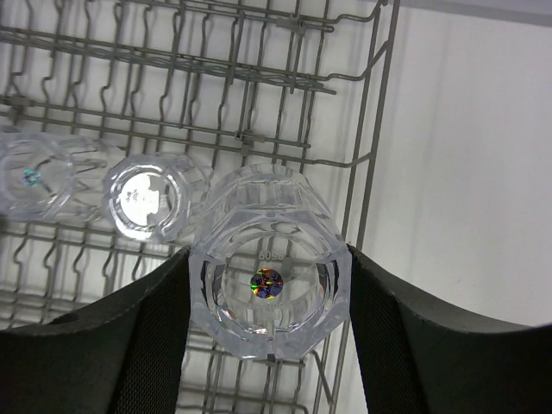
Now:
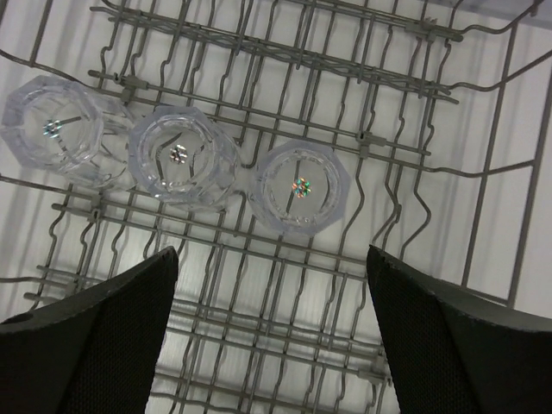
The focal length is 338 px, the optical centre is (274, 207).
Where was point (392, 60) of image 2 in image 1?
[271, 56]
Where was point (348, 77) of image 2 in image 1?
[227, 77]
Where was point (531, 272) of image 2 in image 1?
[418, 252]
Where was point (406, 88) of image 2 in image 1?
[284, 83]
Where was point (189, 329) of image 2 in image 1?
hidden
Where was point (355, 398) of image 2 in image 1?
[255, 381]
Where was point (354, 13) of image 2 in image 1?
[228, 13]
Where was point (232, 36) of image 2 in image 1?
[111, 48]
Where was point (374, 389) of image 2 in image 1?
[271, 371]
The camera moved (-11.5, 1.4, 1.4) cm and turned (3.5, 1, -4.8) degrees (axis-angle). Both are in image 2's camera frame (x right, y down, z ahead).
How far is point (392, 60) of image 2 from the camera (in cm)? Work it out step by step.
Match in image 1: (271, 56)
Lens distortion: small
Without the rotation = (271, 56) rotated by (-3.5, -1, 4.8) degrees = (277, 80)
Shift in x = 277 - 392 = -115 px
Pixels from centre = 277 - 274 = 3 px
Depth = (focal length × move right - pixels from centre × move ahead) / shift = (338 × (-11.5) - 3 × 1.4) / (-115) = (-3887 - 4.2) / (-115) = -3891.2 / (-115) = 33.8 cm
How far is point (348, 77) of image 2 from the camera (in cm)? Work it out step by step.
Match in image 1: (227, 77)
Lens distortion: small
Without the rotation = (227, 77) rotated by (-3.5, -1, 4.8) degrees = (232, 96)
Shift in x = 232 - 348 = -116 px
Pixels from centre = 232 - 274 = -42 px
Depth = (focal length × move right - pixels from centre × move ahead) / shift = (338 × (-11.5) - (-42) × 1.4) / (-116) = (-3887 - (-58.8)) / (-116) = -3828.2 / (-116) = 33.0 cm
